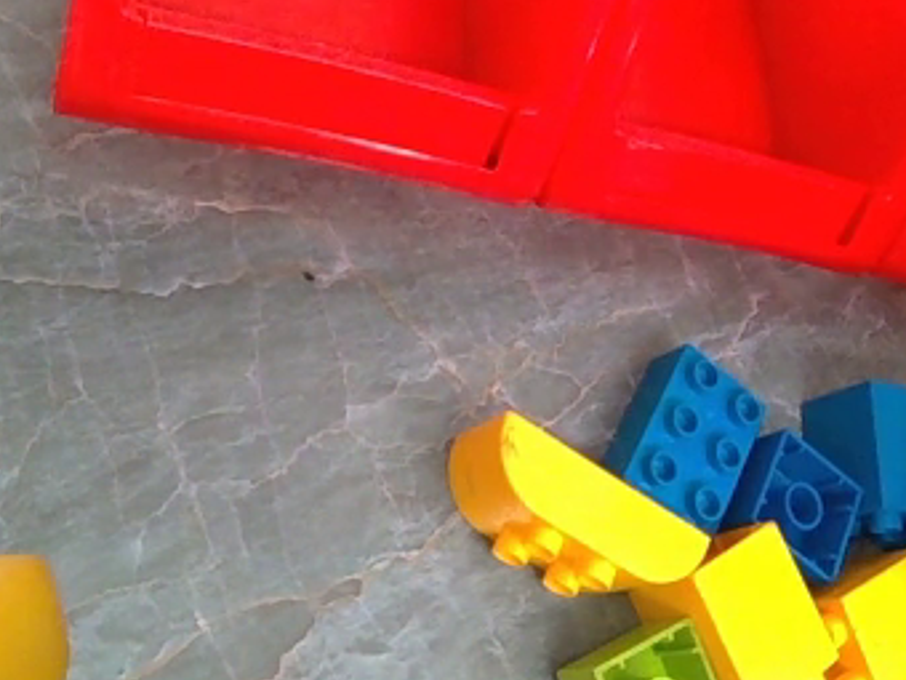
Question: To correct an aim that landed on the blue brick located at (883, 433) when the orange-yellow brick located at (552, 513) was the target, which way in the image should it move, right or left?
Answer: left

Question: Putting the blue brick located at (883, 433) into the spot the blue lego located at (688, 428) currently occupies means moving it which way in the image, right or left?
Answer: left

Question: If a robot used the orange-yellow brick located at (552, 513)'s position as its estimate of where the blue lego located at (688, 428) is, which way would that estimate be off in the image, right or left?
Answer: left

